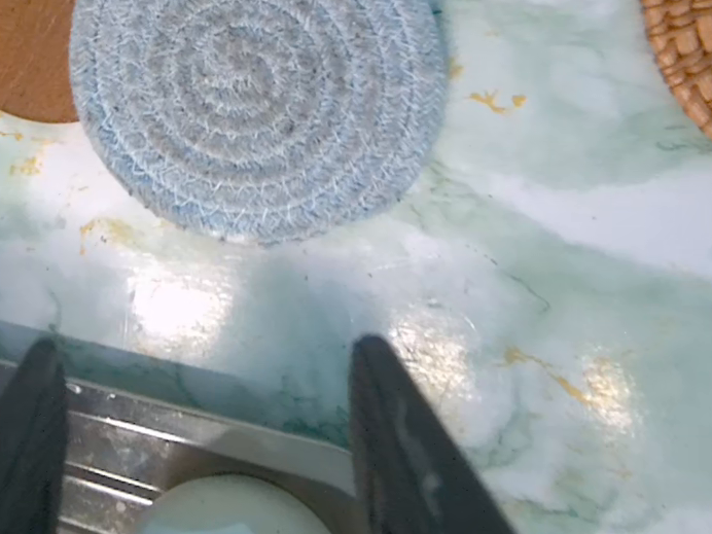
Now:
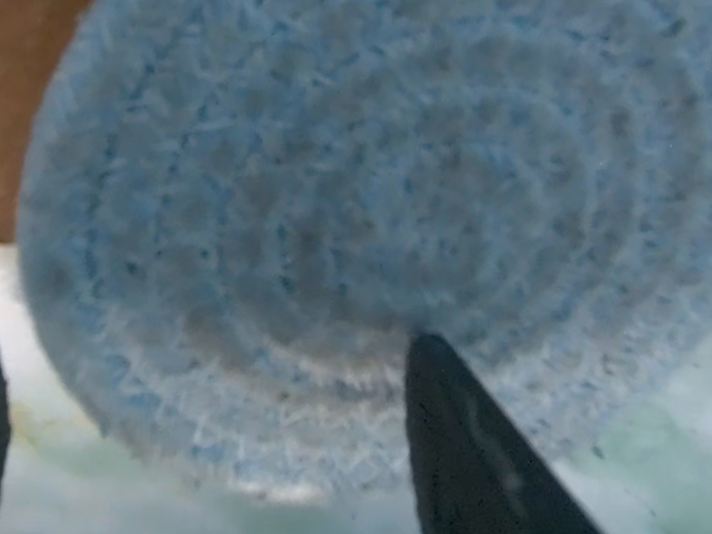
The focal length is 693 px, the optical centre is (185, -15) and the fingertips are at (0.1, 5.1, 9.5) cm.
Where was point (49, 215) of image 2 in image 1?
[80, 89]
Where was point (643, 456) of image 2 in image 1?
[467, 219]
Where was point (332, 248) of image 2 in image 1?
[197, 87]
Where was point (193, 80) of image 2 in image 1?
[112, 24]
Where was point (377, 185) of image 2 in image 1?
[201, 55]
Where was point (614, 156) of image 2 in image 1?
[310, 22]
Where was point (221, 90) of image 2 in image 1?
[123, 25]
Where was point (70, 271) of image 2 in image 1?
[95, 114]
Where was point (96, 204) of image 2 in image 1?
[95, 83]
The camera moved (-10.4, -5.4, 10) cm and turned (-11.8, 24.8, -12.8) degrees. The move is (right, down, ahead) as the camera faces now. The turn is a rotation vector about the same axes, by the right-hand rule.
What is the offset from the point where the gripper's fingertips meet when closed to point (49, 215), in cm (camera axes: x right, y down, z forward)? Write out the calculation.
Match in image 1: (80, 89)
Lens distortion: small
With the camera's turn undone = (80, 89) rotated by (11.8, -24.8, 12.8) degrees = (-277, -119)
Shift in y = -119 - 215 = -334 px
Pixels from centre = -119 - (-15) = -104 px
Depth = (focal length * move down - pixels from centre * move ahead) / shift = (693 * (-5.4) - (-104) * 10) / (-334) = (-3742.2 - (-1040)) / (-334) = -2702.2 / (-334) = 8.1 cm
Right of the camera ~ -1.6 cm
Down from the camera ~ 2.5 cm
Offset = (right, down, depth) - fingertips = (-1.6, 2.5, 8.1) - (0.1, 5.1, 9.5) = (-1.7, -2.6, -1.4) cm
Between the fingers? no
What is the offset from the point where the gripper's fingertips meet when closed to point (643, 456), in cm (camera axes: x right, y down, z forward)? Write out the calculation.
Match in image 1: (467, 219)
Lens distortion: small
With the camera's turn undone = (467, 219) rotated by (11.8, -24.8, 12.8) degrees = (112, 77)
Shift in x = 112 - 643 = -531 px
Pixels from centre = 112 - 185 = -73 px
Depth = (focal length * move right - pixels from centre * move ahead) / shift = (693 * (-10.4) - (-73) * 10) / (-531) = (-7207.2 - (-730)) / (-531) = -6477.2 / (-531) = 12.2 cm
Right of the camera ~ 8.1 cm
Down from the camera ~ 7.8 cm
Offset = (right, down, depth) - fingertips = (8.1, 7.8, 12.2) - (0.1, 5.1, 9.5) = (8.0, 2.7, 2.7) cm
Between the fingers? no
